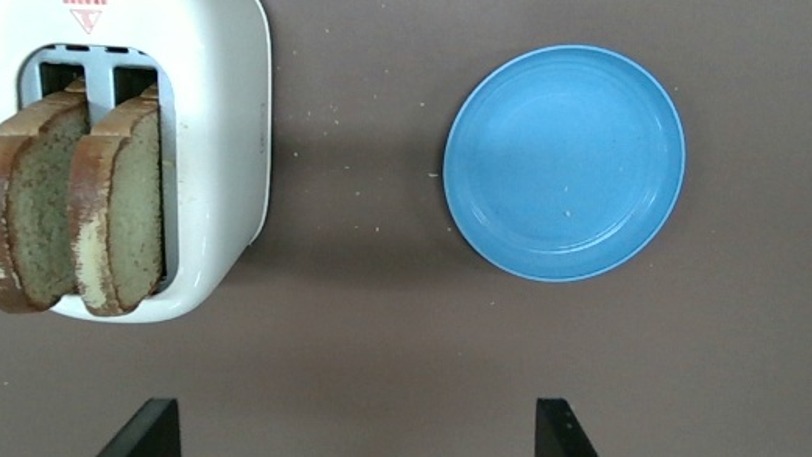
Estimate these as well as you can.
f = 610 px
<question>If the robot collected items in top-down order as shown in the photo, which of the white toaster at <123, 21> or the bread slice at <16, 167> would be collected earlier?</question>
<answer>the white toaster</answer>
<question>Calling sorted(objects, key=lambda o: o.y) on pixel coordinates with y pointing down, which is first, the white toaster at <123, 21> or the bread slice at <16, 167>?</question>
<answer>the white toaster</answer>
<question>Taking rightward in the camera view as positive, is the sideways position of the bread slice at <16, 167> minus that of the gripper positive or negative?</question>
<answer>negative</answer>
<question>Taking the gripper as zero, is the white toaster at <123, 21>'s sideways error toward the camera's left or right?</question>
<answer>left</answer>
